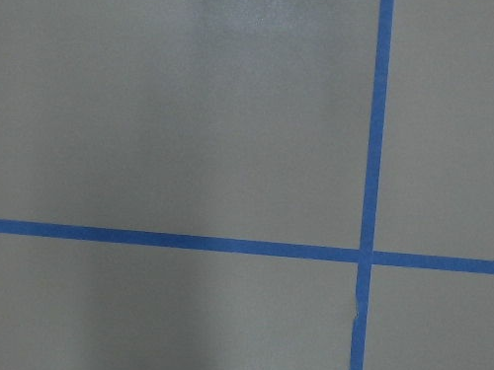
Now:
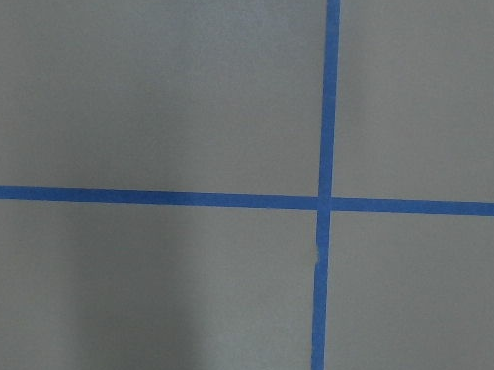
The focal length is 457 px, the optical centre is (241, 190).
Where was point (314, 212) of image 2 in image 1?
[354, 265]
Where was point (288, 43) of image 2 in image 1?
[334, 92]
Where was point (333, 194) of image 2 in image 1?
[375, 248]
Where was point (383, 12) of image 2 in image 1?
[433, 64]
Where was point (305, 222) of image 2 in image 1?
[344, 274]
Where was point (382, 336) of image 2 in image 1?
out of view
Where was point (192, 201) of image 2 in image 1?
[229, 248]
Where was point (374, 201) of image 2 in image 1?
[417, 257]
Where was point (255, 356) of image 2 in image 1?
out of view
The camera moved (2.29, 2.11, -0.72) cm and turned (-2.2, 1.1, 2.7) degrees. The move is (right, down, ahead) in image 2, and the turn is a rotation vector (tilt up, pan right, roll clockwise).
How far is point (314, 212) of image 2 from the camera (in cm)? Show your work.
In image 1: (354, 265)
Lens distortion: small
Corrected for the turn = (354, 265) rotated by (2.2, -1.1, -2.7) degrees = (347, 242)
Parallax in x = 347 - 314 = 33 px
Pixels from centre = 347 - 241 = 106 px
Depth = (focal length · move right - pixels from centre · move ahead) / parallax = (457 · 2.29 - 106 · (-0.72)) / 33 = (1046.53 - (-76.32)) / 33 = 1122.85 / 33 = 34.0 cm
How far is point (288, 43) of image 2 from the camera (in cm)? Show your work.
In image 1: (334, 92)
Lens distortion: small
Corrected for the turn = (334, 92) rotated by (2.2, -1.1, -2.7) degrees = (321, 70)
Parallax in x = 321 - 288 = 33 px
Pixels from centre = 321 - 241 = 80 px
Depth = (focal length · move right - pixels from centre · move ahead) / parallax = (457 · 2.29 - 80 · (-0.72)) / 33 = (1046.53 - (-57.6)) / 33 = 1104.13 / 33 = 33.5 cm
